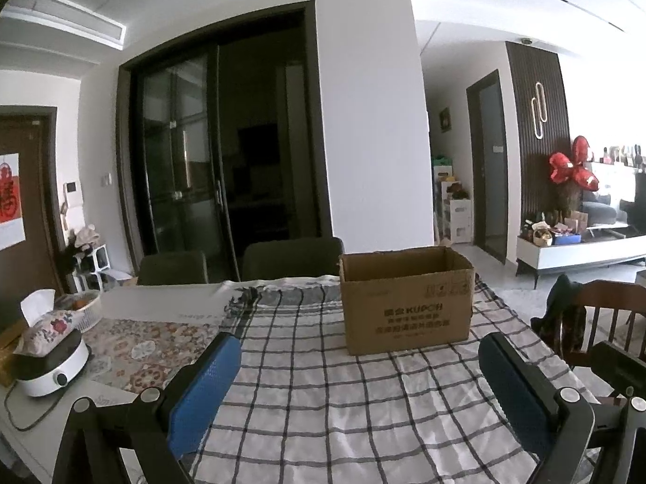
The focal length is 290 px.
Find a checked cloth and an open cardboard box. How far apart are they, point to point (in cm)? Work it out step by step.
Checked cloth: pixel (344, 426), depth ≈ 34.3 cm
Open cardboard box: pixel (406, 304), depth ≈ 47.5 cm
Gap across the image ≈ 18.0 cm
Depth gap = 47.5 - 34.3 = 13.2 cm
Straight-line distance = √(gap across the image² + depth gap²) = √(18.0² + 13.2²) = 22.3 cm
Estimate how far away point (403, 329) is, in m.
0.491
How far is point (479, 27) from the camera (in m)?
1.789
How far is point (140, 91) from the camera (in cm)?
142.3
